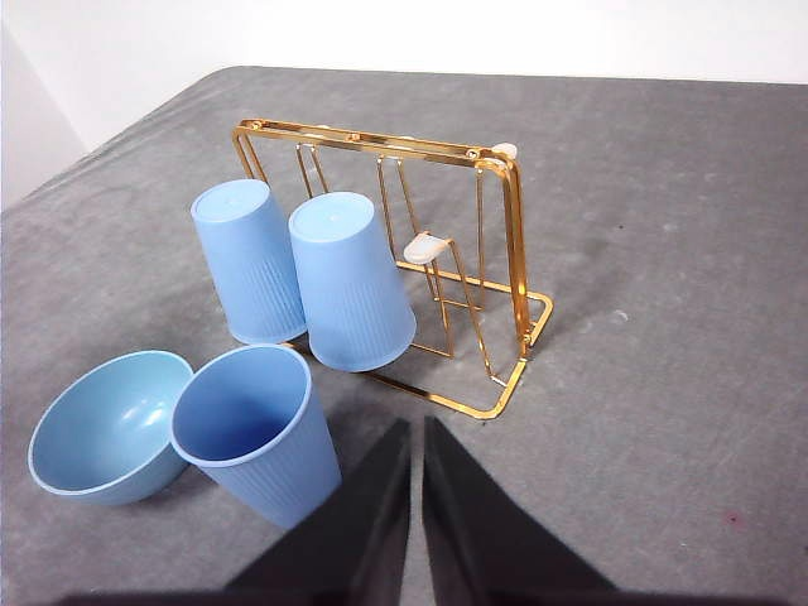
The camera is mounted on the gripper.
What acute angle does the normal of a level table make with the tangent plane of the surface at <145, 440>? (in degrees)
76°
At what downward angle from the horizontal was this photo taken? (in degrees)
43°
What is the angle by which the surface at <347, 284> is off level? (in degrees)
81°
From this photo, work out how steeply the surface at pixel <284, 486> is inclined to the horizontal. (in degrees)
83°
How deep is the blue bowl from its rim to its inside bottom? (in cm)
5.1 cm
